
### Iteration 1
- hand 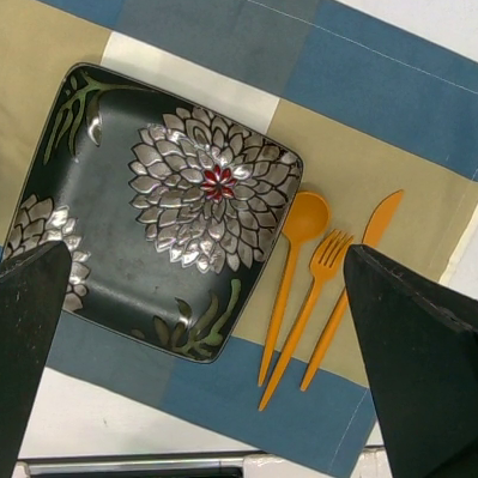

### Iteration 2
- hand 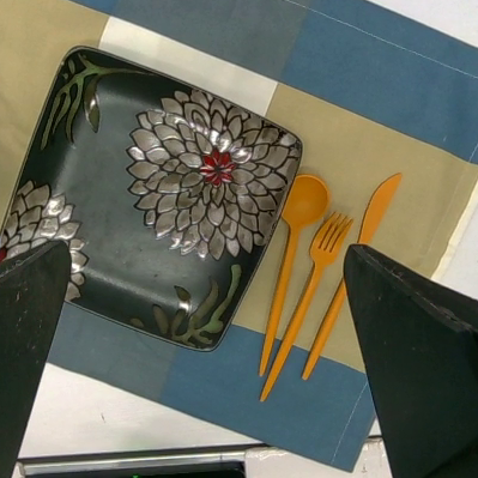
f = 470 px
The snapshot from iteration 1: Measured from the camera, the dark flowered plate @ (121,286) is 0.384 meters away.
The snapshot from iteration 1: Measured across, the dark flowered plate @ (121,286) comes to 0.194 meters.
